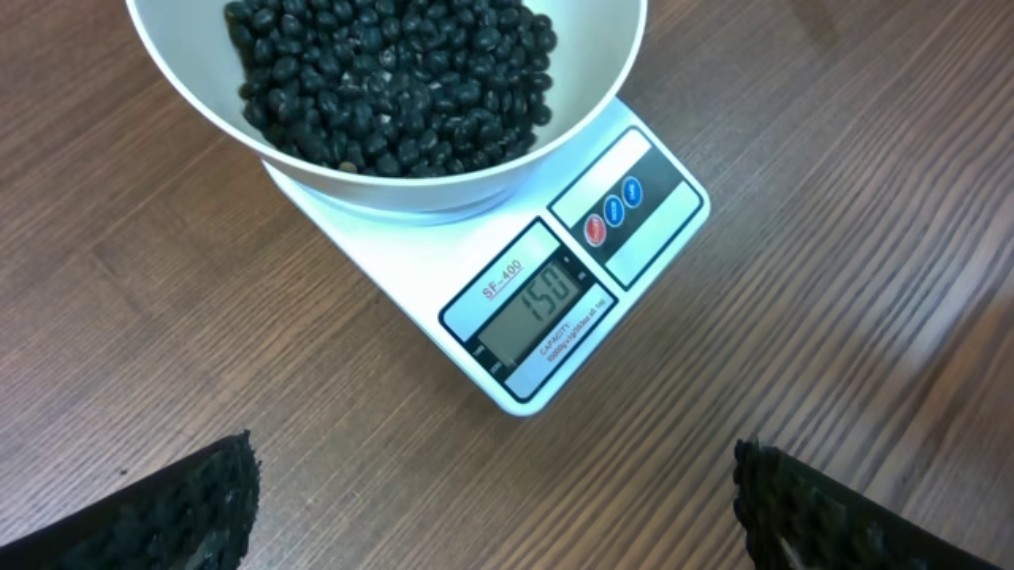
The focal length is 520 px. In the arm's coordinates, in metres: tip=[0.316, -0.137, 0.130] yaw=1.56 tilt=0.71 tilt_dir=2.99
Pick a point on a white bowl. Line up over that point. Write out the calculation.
White bowl: pixel (181, 24)
Where the gripper would land: (466, 436)
Gap right in the picture ≈ -0.103 m
Gap up in the picture ≈ 0.134 m
Picture right, in the arm's axes = (cos(yaw), sin(yaw)) = (cos(1.56), sin(1.56)) = (0.011, 1.000)
Picture up, in the arm's axes = (-sin(yaw), cos(yaw)) = (-1.000, 0.011)
Move = gap right · picture right + gap up · picture up = -0.103 · (0.011, 1.000) + 0.134 · (-1.000, 0.011) = (-0.135, -0.102) m
Goal = tip + move = (0.316, -0.137) + (-0.135, -0.102) = (0.181, -0.239) m
Distance to move = √((-0.135)² + (-0.102)²) = 0.169 m
Lined up to begin with (within 0.02 m)? 0.169 ≥ 0.02, so no
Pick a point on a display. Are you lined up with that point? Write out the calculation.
Display: pixel (547, 295)
Where the gripper would land: (466, 436)
Gap right in the picture ≈ 0.034 m
Gap up in the picture ≈ 0.063 m
Picture right, in the arm's axes = (cos(yaw), sin(yaw)) = (cos(1.56), sin(1.56)) = (0.011, 1.000)
Picture up, in the arm's axes = (-sin(yaw), cos(yaw)) = (-1.000, 0.011)
Move = gap right · picture right + gap up · picture up = 0.034 · (0.011, 1.000) + 0.063 · (-1.000, 0.011) = (-0.063, 0.035) m
Goal = tip + move = (0.316, -0.137) + (-0.063, 0.035) = (0.253, -0.102) m
Distance to move = √((-0.063)² + 0.035²) = 0.072 m
Lined up (within 0.02 m)? 0.072 ≥ 0.02, so no
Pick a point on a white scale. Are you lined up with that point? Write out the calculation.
White scale: pixel (515, 282)
Where the gripper would land: (466, 436)
Gap right in the picture ≈ 0.019 m
Gap up in the picture ≈ 0.068 m
Picture right, in the arm's axes = (cos(yaw), sin(yaw)) = (cos(1.56), sin(1.56)) = (0.011, 1.000)
Picture up, in the arm's axes = (-sin(yaw), cos(yaw)) = (-1.000, 0.011)
Move = gap right · picture right + gap up · picture up = 0.019 · (0.011, 1.000) + 0.068 · (-1.000, 0.011) = (-0.068, 0.020) m
Goal = tip + move = (0.316, -0.137) + (-0.068, 0.020) = (0.248, -0.117) m
Distance to move = √((-0.068)² + 0.020²) = 0.071 m
Lined up (within 0.02 m)? 0.071 ≥ 0.02, so no
